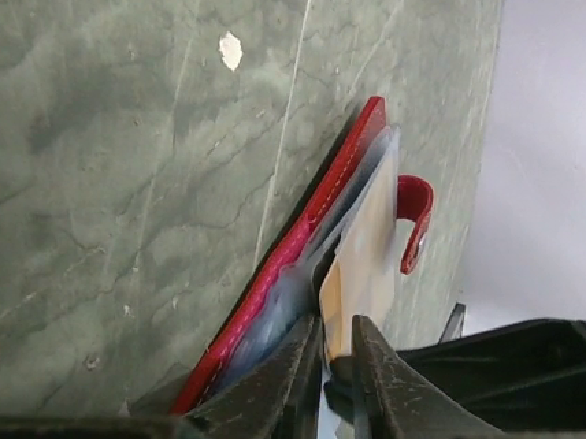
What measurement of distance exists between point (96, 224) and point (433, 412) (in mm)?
57

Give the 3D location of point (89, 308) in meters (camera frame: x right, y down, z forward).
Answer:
(-0.030, 0.013, 0.081)

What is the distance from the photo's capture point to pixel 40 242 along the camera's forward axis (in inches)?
2.84

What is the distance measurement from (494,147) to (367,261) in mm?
452

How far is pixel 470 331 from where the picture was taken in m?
0.642

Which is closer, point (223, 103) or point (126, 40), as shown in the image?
point (126, 40)

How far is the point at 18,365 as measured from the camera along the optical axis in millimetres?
71

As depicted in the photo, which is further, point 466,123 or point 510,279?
point 510,279

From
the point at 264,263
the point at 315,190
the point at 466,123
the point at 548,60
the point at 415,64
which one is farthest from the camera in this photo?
the point at 548,60

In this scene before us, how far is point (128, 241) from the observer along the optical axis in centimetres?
8.7

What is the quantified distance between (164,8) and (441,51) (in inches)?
8.69

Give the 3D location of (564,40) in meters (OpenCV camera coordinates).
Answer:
(0.272, -0.180, 0.525)

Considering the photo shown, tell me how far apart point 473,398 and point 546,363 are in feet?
0.118

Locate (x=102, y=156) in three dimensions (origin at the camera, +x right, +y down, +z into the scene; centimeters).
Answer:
(-2.7, -0.9, 7.9)

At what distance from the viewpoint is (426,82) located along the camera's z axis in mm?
257

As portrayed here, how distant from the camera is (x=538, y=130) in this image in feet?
1.814

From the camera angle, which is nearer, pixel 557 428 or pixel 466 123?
pixel 557 428

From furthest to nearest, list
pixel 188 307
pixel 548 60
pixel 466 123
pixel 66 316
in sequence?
pixel 548 60
pixel 466 123
pixel 188 307
pixel 66 316

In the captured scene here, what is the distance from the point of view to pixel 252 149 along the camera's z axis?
0.118 meters

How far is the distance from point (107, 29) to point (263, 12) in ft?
0.144

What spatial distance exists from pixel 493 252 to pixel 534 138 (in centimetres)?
13.5

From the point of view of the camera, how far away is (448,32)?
0.284 m

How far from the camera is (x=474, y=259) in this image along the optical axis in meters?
0.616
